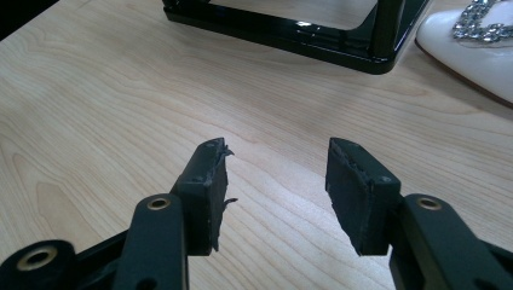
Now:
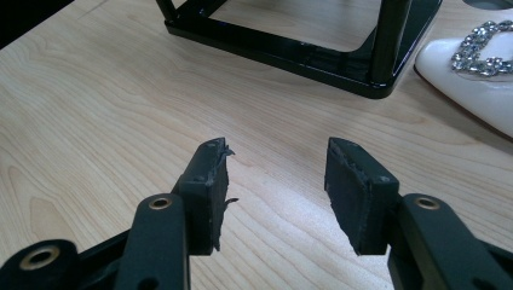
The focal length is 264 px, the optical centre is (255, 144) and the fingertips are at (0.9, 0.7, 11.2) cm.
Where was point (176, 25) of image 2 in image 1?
[175, 12]
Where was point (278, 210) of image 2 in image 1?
[285, 183]
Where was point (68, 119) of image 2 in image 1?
[70, 106]
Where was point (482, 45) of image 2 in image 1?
[482, 13]
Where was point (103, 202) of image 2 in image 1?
[110, 183]
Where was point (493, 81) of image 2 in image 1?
[494, 47]
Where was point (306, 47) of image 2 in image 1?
[307, 27]
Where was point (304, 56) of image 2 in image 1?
[305, 35]
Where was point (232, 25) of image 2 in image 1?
[232, 9]
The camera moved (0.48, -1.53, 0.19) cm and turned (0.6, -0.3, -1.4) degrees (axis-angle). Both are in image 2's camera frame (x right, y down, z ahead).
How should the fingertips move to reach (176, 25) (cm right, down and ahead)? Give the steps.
Match in image 1: (175, 12)
Lens distortion: small, but there's too little parallax to triangulate reliably
Estimated depth ≈ 30.7 cm
Right of the camera ≈ -9.4 cm
Down from the camera ≈ -13.9 cm
From the fingertips = (right, down, depth) − fingertips = (-9.4, -13.9, 30.7) − (0.9, 0.7, 11.2) = (-10.3, -14.6, 19.5) cm
Between the fingers? no
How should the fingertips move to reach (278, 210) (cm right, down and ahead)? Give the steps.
Match in image 1: (285, 183)
Lens distortion: small
With the camera's turn undone = (285, 183) rotated by (-0.6, 0.3, 1.4) degrees = (285, 187)
Parallax in y = 187 − 210 = -23 px
Pixels from centre = 187 − 144 = 43 px
Depth = (focal length × move down − pixels from centre × move ahead) / parallax = (264 × (-1.53) − 43 × 0.19) / (-23) = (-403.92 − 8.17) / (-23) = -412.09 / (-23) = 17.9 cm
Right of the camera = (x − centre x) × depth / focal length = (278 − 255) × 17.9 / 264 = 1.6 cm
Down from the camera = (y − centre y) × depth / focal length = (210 − 144) × 17.9 / 264 = 4.5 cm
From the fingertips = (right, down, depth) − fingertips = (1.6, 4.5, 17.9) − (0.9, 0.7, 11.2) = (0.7, 3.8, 6.7) cm
Between the fingers? no
